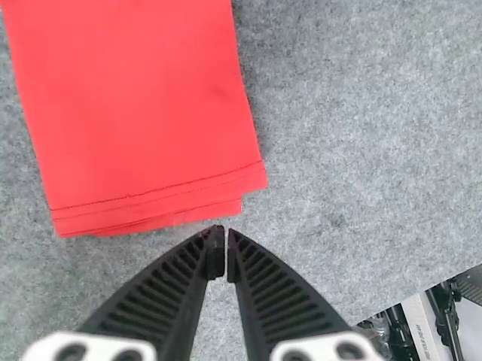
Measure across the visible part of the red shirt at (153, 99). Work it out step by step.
Actual size ≈ 14.6 cm
Edges: (27, 125), (243, 82)
Size in the image = sqrt((243 - 27)^2 + (125 - 82)^2) = 220 px
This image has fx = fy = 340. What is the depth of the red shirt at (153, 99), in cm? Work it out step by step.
Distance = focal length * actual size / size in the image = 340 * 14.6 / 220 = 22.6 cm
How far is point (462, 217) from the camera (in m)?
0.327
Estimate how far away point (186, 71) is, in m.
0.230
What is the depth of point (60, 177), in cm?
23.1
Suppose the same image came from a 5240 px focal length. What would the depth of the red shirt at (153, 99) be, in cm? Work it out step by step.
Distance = focal length * actual size / size in the image = 5240 * 14.6 / 220 = 347.7 cm
